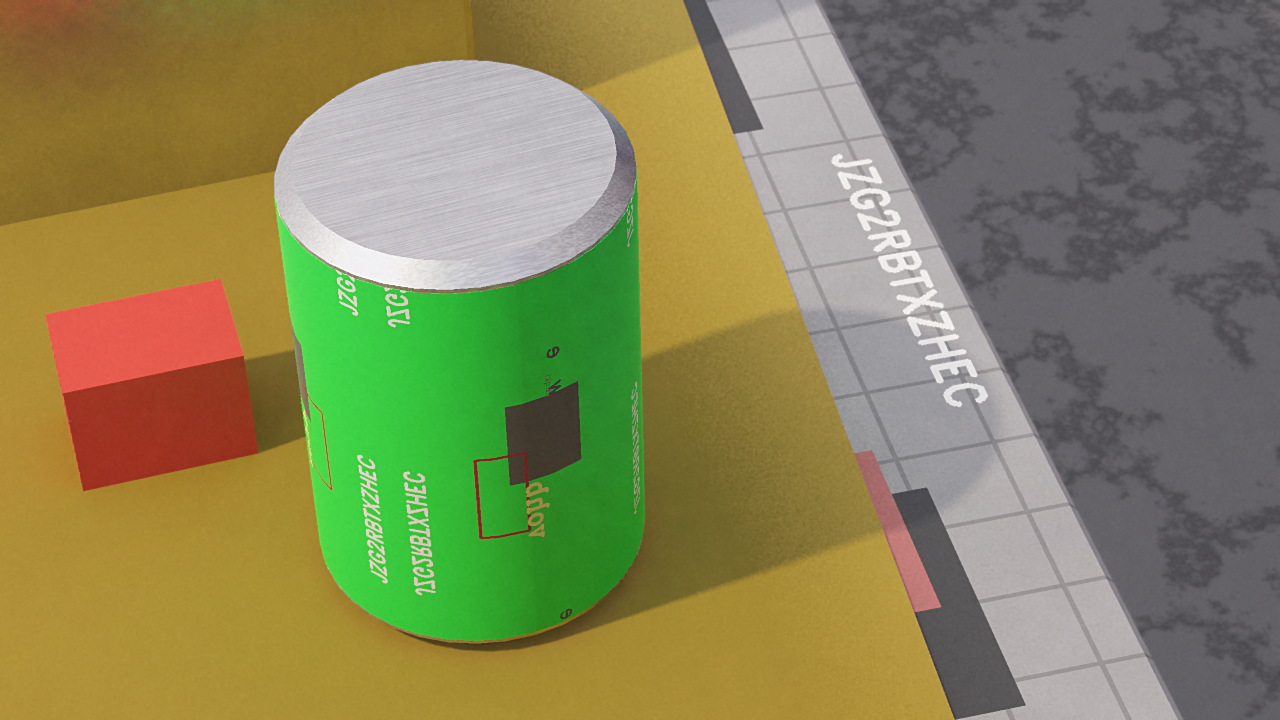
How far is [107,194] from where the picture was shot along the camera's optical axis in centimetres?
74.3

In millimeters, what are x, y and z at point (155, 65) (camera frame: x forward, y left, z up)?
(721, 123, 75)

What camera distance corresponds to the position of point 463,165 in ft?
1.892

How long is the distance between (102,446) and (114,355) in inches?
0.86

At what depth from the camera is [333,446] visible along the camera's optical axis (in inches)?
23.62

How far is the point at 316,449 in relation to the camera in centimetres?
61.1

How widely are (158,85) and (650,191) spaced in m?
0.130

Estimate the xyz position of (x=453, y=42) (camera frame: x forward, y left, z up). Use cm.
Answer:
(74.5, 4.9, 8.3)

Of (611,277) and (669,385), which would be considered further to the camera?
(669,385)

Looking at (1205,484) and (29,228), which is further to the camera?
(1205,484)

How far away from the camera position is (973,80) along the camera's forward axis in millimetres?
1811

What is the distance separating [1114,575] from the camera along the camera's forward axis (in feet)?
4.884

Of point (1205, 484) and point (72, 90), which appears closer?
point (72, 90)

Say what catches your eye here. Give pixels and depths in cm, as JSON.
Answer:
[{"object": "can", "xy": [468, 346], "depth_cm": 56.5}]

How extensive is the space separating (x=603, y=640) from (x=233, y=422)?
10.6 centimetres

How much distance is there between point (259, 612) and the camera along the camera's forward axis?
0.636 metres

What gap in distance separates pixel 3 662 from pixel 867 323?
225mm

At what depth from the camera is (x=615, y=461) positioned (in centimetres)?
61.0
